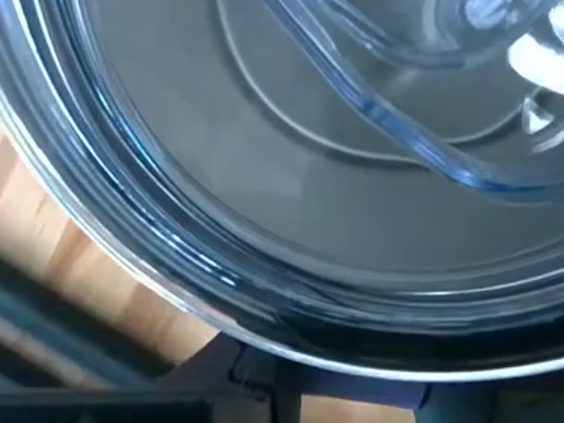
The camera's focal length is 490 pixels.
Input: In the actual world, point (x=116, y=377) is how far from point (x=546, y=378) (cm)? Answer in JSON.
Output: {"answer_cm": 26.6}
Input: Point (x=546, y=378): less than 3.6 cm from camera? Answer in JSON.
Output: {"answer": false}
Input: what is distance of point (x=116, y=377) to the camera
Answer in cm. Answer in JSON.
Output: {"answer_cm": 28.2}
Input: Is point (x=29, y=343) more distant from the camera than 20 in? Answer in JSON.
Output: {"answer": false}
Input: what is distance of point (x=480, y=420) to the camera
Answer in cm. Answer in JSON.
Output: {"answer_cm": 6.2}
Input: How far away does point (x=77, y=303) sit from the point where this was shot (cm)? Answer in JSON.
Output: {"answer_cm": 28.3}
